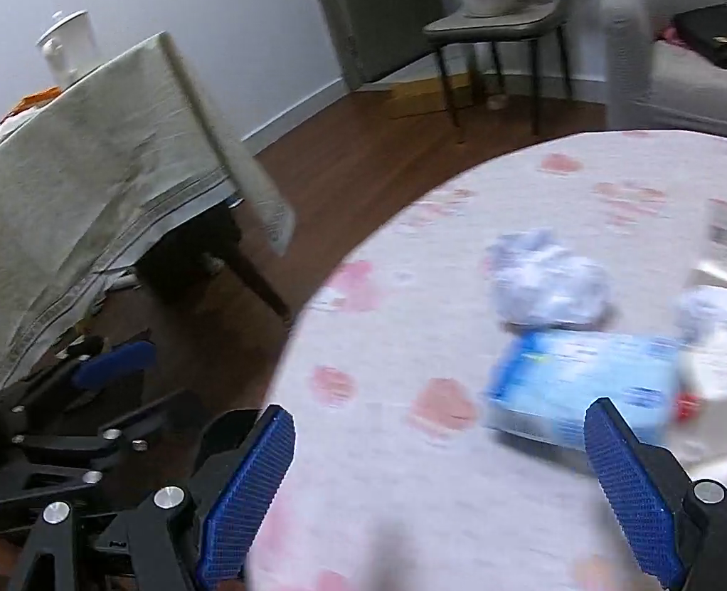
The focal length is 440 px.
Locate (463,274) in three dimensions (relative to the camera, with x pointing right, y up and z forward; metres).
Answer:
(0.059, 0.012, 0.253)

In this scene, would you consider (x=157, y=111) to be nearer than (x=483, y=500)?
No

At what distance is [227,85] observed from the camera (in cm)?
182.8

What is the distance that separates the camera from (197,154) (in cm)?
61.0

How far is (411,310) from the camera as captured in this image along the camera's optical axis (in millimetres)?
247

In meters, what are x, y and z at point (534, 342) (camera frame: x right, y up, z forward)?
(0.075, -0.021, 0.183)

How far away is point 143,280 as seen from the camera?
1.27m

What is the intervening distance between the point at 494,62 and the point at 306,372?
5.508ft

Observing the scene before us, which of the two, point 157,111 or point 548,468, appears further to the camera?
point 157,111

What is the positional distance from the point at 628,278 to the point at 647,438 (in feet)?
0.39

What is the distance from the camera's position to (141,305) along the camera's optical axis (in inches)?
55.59

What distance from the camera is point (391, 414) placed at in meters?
0.20

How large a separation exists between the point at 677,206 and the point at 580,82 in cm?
151.6

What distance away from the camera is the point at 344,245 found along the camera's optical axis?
4.053 ft

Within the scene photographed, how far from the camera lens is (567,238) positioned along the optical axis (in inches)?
9.67

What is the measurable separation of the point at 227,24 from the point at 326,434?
2073 mm

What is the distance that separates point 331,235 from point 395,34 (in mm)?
1728

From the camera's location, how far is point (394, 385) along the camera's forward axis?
0.706 feet

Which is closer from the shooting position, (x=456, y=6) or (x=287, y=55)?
(x=287, y=55)

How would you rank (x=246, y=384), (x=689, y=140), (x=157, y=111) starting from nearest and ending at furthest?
(x=689, y=140) < (x=157, y=111) < (x=246, y=384)

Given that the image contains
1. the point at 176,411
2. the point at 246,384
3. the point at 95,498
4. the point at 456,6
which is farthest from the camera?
the point at 456,6

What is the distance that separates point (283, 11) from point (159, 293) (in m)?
1.52

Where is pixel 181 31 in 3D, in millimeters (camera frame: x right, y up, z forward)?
(-851, 1127, 1552)
